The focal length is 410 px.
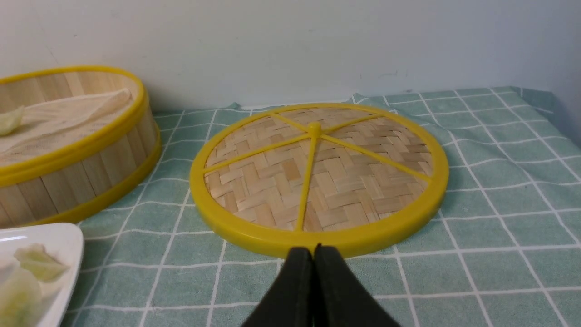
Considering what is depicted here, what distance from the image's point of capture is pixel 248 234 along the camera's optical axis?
32.6 cm

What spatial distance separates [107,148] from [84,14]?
0.224 m

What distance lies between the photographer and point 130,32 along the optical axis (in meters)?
0.512

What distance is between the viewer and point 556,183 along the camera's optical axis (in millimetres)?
384

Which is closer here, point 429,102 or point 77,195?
point 77,195

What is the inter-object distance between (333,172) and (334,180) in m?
0.012

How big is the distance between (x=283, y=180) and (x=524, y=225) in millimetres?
204

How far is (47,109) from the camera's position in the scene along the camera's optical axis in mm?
521

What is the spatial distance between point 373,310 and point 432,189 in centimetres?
30.4

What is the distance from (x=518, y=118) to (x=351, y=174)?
0.835 ft

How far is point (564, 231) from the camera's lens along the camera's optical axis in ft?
1.077

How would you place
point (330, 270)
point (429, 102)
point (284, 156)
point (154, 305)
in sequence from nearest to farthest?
point (330, 270) → point (154, 305) → point (284, 156) → point (429, 102)

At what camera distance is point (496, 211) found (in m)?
0.354

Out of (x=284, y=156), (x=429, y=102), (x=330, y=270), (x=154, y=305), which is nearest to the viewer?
(x=330, y=270)

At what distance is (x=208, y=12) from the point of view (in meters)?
0.502

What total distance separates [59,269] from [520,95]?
586mm

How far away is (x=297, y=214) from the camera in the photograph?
33.9 cm

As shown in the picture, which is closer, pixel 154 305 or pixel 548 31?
pixel 154 305

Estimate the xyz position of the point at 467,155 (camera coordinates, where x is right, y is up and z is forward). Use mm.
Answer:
(184, 12, 428)

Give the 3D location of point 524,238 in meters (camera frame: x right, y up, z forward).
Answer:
(0.185, -0.056, 0.326)

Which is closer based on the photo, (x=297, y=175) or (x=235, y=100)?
(x=297, y=175)

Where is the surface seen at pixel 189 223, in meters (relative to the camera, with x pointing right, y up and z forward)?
(-0.090, -0.050, 0.366)

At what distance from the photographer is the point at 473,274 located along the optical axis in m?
0.302
